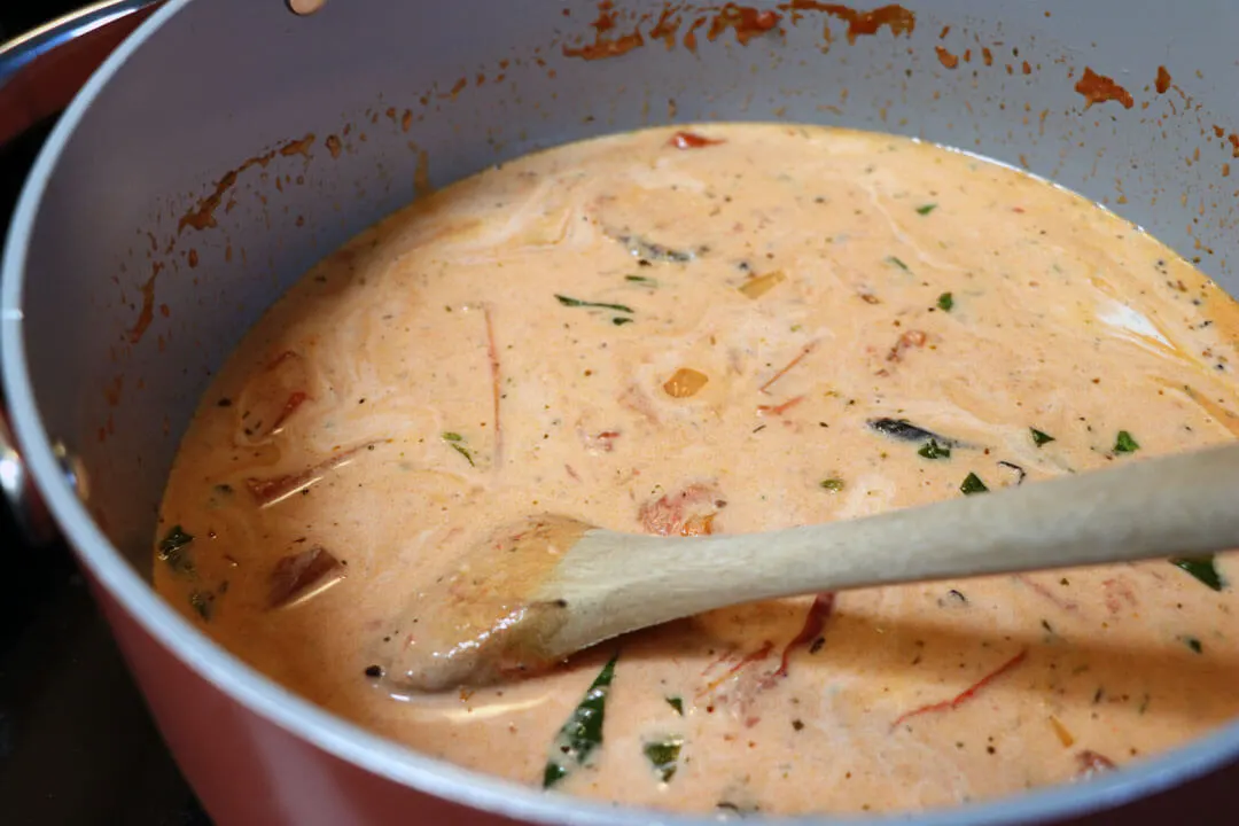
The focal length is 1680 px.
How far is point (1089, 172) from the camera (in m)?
0.402
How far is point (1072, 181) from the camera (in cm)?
40.6
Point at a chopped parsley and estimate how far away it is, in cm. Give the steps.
Location: (579, 730)
Edge pixels: (548, 788), (617, 655)
Size in the image = sqrt((617 - 548)^2 + (788 - 655)^2) = 150 px
True size ≈ 2.6 cm
Distance = focal length * true size / size in the image = 1680 * 2.6 / 150 = 29.1 cm
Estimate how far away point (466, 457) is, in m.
0.338
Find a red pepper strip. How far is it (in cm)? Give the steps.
Location: (495, 383)
Edge pixels: (489, 308), (498, 466)
Size in the image = sqrt((498 - 489)^2 + (466 - 308)^2) = 158 px
True size ≈ 3.4 cm
Distance = focal length * true size / size in the image = 1680 * 3.4 / 158 = 36.2 cm
